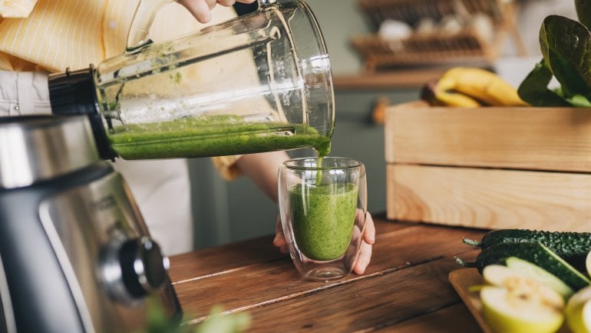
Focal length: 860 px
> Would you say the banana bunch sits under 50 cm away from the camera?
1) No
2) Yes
1
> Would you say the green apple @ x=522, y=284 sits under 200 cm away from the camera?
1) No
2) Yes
2
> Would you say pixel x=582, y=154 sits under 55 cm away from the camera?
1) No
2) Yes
1
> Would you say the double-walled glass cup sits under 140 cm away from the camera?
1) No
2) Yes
2
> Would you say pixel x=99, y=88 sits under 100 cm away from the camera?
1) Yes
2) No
1
